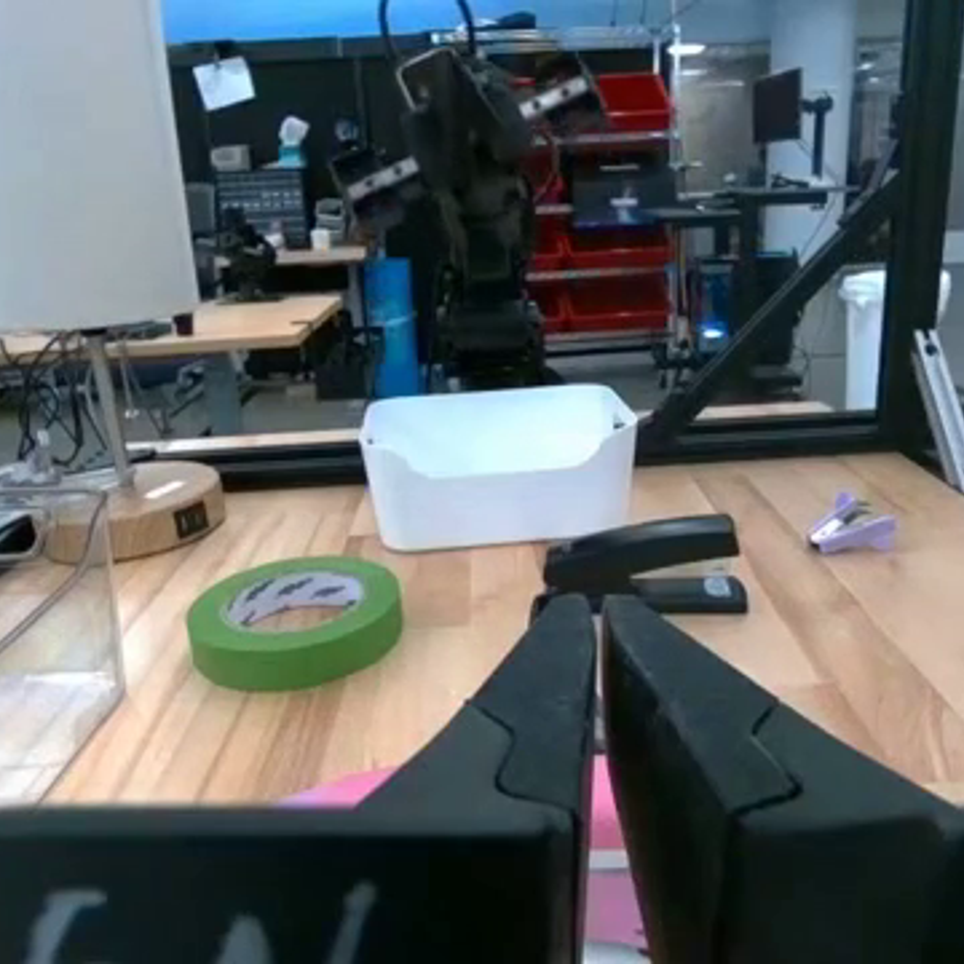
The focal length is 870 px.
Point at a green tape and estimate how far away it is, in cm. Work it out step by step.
Position in the image: (295, 622)
Endpoints: (189, 634), (402, 613)
Span in the image = √((402 − 189)² + (634 − 613)²) = 214 px
Actual span ≈ 11.5 cm
Depth = focal length × actual span / span in the image = 870 × 11.5 / 214 = 46.8 cm
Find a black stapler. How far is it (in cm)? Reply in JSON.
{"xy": [646, 558], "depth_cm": 51.8}
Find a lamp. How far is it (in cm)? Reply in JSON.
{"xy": [46, 199], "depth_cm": 54.6}
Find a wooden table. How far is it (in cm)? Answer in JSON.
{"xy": [943, 668], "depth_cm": 44.4}
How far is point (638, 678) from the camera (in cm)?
8.6
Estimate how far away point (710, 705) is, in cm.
7.5
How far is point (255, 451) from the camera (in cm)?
80.1
